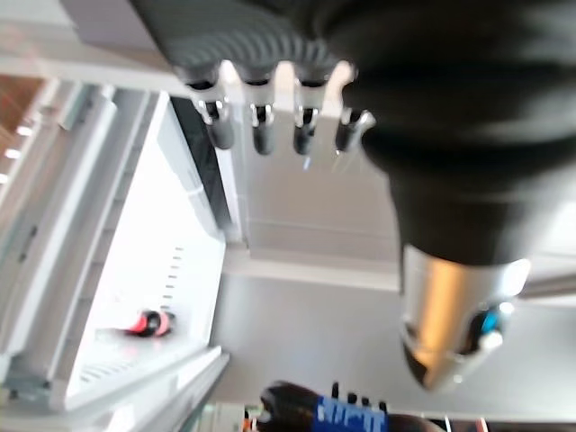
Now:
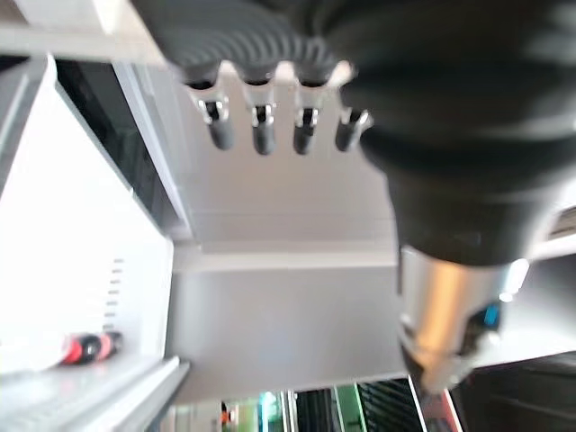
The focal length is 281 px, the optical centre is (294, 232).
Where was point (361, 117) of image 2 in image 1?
on the gripper
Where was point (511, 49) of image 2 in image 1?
on the gripper
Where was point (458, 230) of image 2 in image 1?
on the gripper
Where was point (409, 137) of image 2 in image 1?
on the gripper
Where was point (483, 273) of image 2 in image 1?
on the gripper
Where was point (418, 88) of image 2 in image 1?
on the gripper
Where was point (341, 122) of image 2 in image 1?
on the gripper
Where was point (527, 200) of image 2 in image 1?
on the gripper
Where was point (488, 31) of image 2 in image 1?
on the gripper
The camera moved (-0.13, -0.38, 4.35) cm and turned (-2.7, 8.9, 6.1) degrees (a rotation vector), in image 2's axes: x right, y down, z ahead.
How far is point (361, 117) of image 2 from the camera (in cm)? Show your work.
Same point in image 1: it moves with the camera, so can't triangulate
Depth: about 15.6 cm
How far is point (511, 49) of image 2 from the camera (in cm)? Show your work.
Same point in image 1: it moves with the camera, so can't triangulate
Depth: about 4.4 cm
